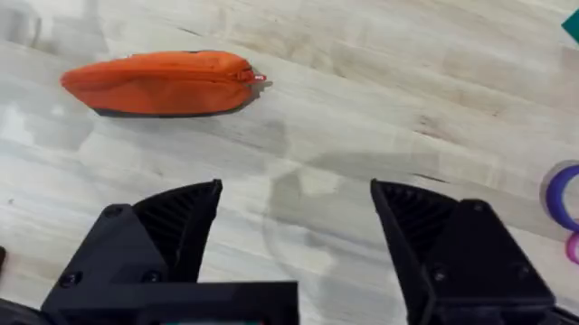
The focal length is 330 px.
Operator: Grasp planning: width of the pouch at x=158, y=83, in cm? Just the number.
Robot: 8.4
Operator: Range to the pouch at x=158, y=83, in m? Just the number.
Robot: 0.401
